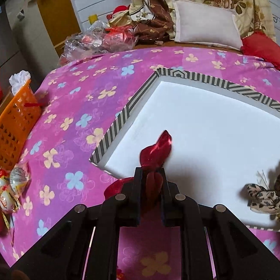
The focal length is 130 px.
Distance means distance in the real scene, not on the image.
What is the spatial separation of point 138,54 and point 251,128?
436mm

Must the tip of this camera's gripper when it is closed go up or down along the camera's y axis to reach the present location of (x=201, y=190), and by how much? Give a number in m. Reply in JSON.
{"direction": "down", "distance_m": 0.027}

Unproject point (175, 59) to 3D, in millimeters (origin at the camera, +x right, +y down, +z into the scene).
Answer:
(105, -252, 348)

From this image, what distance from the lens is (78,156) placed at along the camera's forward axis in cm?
21.2

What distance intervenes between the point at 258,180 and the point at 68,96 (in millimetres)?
472

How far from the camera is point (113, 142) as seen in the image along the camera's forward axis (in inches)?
7.61

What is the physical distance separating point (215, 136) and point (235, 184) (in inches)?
3.07

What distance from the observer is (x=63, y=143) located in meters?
0.233

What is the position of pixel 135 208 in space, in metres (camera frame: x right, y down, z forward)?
(-0.003, 0.041, 0.071)

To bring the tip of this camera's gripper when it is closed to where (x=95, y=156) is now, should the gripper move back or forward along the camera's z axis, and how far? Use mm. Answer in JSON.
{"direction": "forward", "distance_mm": 36}

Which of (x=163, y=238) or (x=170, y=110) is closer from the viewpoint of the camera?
(x=163, y=238)

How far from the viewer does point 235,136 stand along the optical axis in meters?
0.169

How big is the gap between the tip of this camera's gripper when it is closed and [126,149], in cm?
7.5

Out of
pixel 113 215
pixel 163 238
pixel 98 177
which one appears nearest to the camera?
pixel 113 215

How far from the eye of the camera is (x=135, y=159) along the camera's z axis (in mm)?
185

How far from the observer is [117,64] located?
398 mm

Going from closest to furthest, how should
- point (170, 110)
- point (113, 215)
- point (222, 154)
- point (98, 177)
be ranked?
1. point (113, 215)
2. point (222, 154)
3. point (98, 177)
4. point (170, 110)

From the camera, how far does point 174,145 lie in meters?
0.185

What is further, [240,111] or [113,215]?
[240,111]

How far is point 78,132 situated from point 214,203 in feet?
0.848

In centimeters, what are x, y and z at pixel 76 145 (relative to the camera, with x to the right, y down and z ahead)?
(-11.7, 0.9, 22.5)

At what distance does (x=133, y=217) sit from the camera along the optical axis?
2.58 inches

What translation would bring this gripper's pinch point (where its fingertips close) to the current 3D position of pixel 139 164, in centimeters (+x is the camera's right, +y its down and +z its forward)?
(-1.0, -0.3, 4.9)

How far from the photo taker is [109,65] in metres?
0.403

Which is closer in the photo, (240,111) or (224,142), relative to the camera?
(224,142)

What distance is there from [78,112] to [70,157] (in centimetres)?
12.1

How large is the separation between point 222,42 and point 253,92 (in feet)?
1.845
